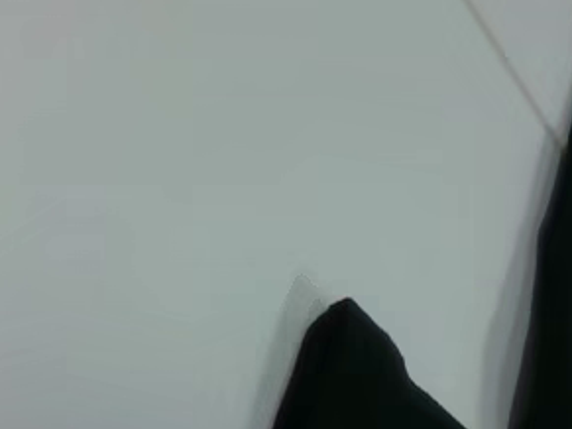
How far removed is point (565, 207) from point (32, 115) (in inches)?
8.35

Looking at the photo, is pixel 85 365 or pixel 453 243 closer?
pixel 85 365

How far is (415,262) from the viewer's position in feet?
0.979

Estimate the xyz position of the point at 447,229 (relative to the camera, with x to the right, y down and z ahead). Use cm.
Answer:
(4.2, 0.4, 31.8)

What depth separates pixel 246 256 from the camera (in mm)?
243

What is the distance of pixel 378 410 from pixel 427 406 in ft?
0.064

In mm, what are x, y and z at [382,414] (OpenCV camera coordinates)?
(21, 43, 259)

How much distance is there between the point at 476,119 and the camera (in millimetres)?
354

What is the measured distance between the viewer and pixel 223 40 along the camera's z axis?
0.264 m

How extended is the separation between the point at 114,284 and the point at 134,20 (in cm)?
6.0

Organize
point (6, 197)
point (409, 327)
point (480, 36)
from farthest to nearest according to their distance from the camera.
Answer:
point (480, 36) → point (409, 327) → point (6, 197)

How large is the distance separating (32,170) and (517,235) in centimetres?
18.3

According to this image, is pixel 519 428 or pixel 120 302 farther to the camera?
pixel 519 428

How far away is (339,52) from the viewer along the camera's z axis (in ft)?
0.994

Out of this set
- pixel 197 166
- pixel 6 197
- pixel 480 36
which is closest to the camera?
pixel 6 197

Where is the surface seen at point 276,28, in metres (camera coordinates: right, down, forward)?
(-0.002, -0.043, 0.283)

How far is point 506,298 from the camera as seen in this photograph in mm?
330

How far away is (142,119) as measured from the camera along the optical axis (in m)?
0.232

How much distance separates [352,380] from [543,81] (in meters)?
0.182

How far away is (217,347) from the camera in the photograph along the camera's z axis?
0.742 feet

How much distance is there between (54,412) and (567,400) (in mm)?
183

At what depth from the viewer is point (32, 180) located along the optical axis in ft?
0.663

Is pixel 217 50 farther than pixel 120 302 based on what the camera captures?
Yes
